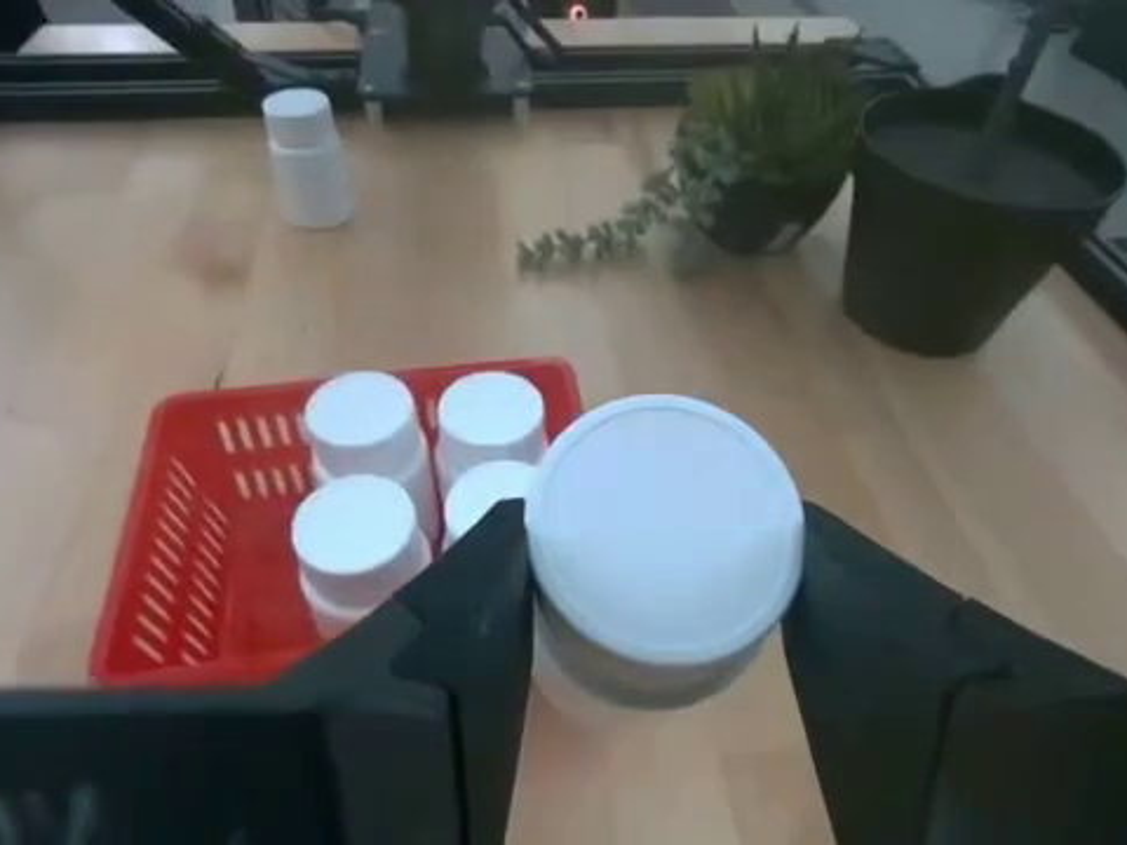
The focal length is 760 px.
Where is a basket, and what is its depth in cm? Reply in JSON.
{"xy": [207, 625], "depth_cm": 26.3}
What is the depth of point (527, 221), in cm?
47.4
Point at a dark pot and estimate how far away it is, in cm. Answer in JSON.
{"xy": [963, 233], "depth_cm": 33.6}
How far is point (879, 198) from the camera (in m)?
0.35
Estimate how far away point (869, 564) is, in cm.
8.3
